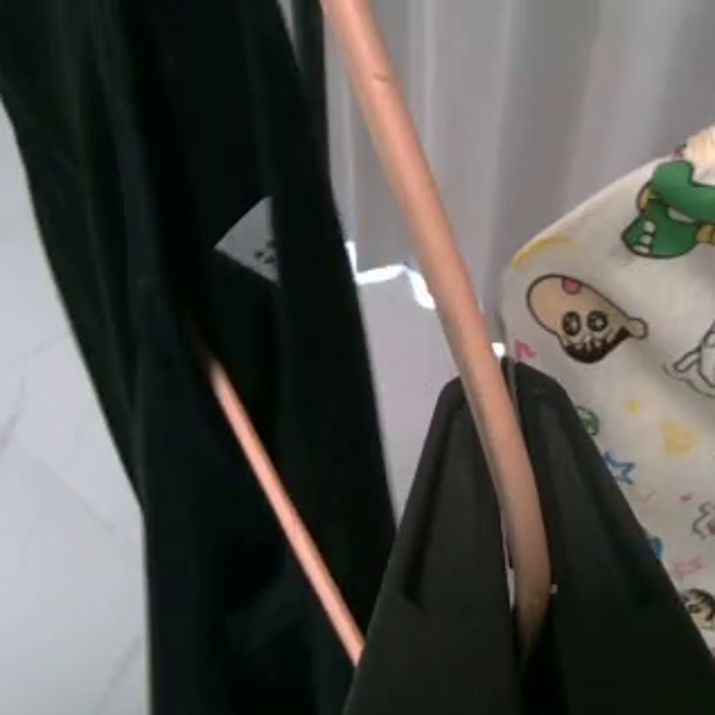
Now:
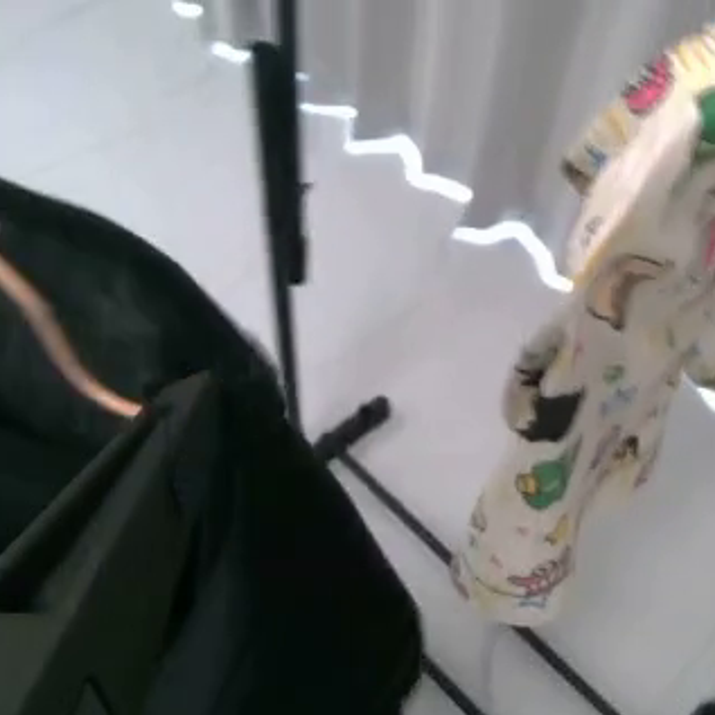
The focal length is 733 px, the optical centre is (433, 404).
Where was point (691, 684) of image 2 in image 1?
out of view
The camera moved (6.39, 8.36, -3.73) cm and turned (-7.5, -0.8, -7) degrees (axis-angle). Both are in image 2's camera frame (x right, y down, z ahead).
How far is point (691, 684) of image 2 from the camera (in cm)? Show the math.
In image 1: out of view, so can't triangulate
Depth ≈ 111.2 cm
